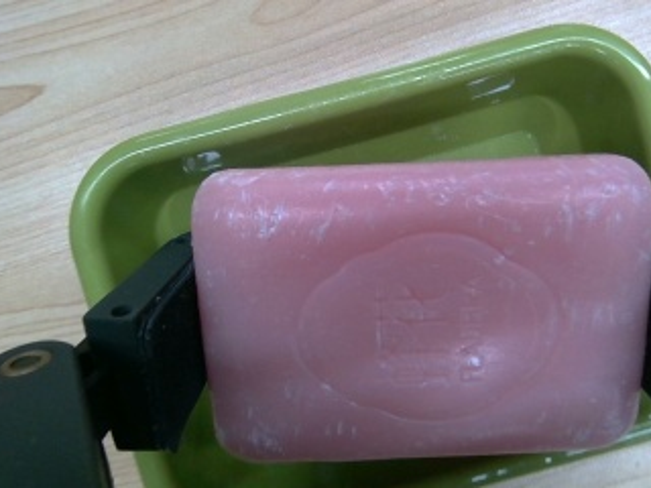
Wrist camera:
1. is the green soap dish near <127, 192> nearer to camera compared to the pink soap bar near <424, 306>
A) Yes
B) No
B
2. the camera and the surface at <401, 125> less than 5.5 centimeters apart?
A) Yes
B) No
B
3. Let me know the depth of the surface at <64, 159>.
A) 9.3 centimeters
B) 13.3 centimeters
B
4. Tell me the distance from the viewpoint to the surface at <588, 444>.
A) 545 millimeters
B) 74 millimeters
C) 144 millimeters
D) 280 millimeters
B
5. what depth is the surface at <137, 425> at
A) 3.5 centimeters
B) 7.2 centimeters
B
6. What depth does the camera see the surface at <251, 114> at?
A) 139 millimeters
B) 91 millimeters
B
